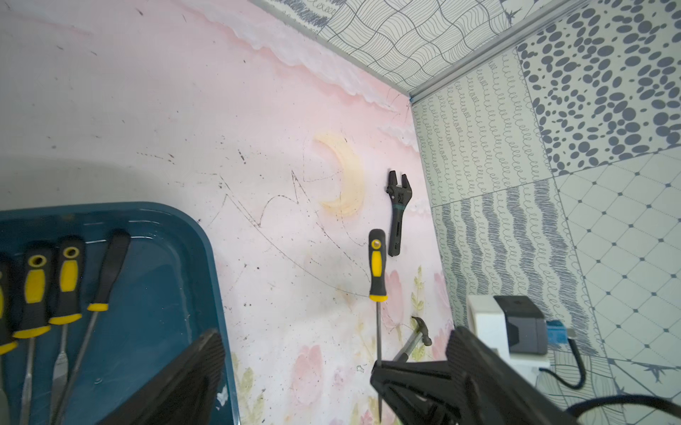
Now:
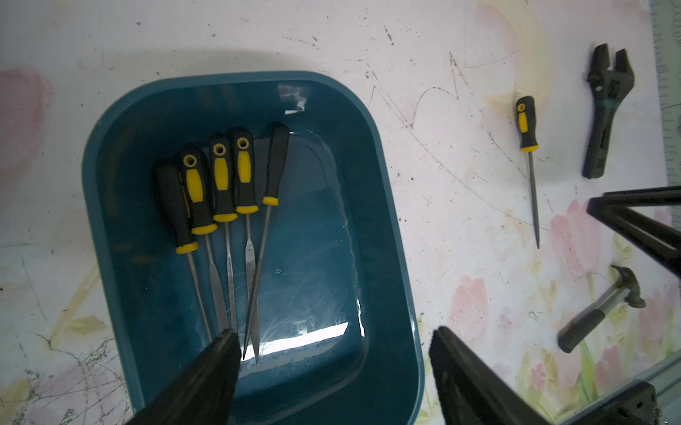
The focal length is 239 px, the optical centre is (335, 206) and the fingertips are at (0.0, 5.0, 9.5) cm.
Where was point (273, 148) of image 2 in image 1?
[109, 253]
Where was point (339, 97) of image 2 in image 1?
[175, 219]
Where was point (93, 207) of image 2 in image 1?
out of view
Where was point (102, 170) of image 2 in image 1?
out of view
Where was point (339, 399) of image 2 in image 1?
out of view
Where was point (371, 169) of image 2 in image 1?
[204, 274]
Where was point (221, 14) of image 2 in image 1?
[68, 129]
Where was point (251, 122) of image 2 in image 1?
[88, 229]
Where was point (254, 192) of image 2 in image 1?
[78, 299]
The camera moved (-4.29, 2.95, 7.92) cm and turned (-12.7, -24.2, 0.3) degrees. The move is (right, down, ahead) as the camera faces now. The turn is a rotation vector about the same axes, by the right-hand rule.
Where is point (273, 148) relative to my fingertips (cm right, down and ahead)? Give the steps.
In image 1: (109, 253)
Lens distortion: small, but non-square pixels can throw off triangulation
Depth ~ 18.9 cm
Right of the camera ~ -4.9 cm
Down from the camera ~ -4.4 cm
From the fingertips = (right, down, depth) - fingertips = (-4.9, -4.4, 18.9) - (0.0, 5.0, 9.5) = (-4.9, -9.4, 9.4) cm
Between the fingers? no
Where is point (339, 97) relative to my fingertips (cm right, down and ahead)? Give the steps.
In image 1: (175, 219)
Lens distortion: small, but non-square pixels can throw off triangulation
Depth ~ 16.2 cm
Right of the camera ~ 0.3 cm
Down from the camera ~ -6.9 cm
From the fingertips = (right, down, depth) - fingertips = (0.3, -6.9, 16.2) - (0.0, 5.0, 9.5) = (0.3, -11.9, 6.7) cm
Between the fingers? no
